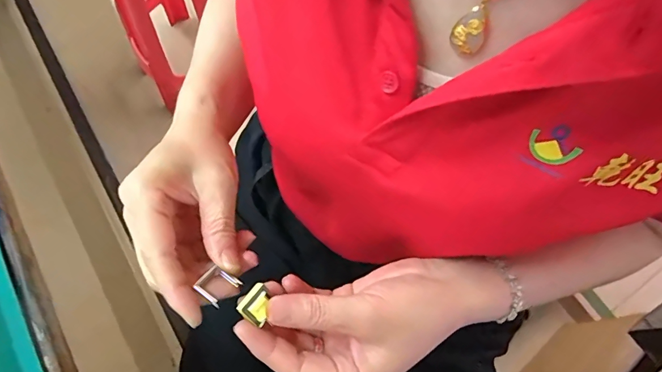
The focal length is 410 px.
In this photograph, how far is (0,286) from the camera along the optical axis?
31.4 centimetres

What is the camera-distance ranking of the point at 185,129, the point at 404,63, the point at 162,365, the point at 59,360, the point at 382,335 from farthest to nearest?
1. the point at 162,365
2. the point at 59,360
3. the point at 185,129
4. the point at 382,335
5. the point at 404,63

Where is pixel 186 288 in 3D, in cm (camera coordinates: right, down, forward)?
(-8.3, 5.8, 23.3)

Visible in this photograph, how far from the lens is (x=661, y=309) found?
0.52 m

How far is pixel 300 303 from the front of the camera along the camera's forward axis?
0.770ft

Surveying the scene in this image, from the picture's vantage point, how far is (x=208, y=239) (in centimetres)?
24.9

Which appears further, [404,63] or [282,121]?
[282,121]

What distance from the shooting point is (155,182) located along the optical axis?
237 mm

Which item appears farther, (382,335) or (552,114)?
(382,335)

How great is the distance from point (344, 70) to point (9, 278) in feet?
1.01

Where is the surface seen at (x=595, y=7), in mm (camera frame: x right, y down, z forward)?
(103, -69, 166)

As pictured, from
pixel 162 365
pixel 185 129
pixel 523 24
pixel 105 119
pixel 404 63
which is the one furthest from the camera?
pixel 105 119

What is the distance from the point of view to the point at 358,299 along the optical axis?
0.788ft

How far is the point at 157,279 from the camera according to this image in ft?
0.74

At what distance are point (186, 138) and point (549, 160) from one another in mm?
206

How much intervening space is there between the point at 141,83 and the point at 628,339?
132.6 cm

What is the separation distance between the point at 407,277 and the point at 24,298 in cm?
29.4

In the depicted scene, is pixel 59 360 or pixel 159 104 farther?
pixel 159 104

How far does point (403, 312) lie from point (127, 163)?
42.67 inches

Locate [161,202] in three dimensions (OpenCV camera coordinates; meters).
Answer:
(-0.098, 0.009, 0.234)

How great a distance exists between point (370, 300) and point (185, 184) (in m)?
0.13

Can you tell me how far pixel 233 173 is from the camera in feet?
0.88

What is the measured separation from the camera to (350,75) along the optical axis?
226 millimetres
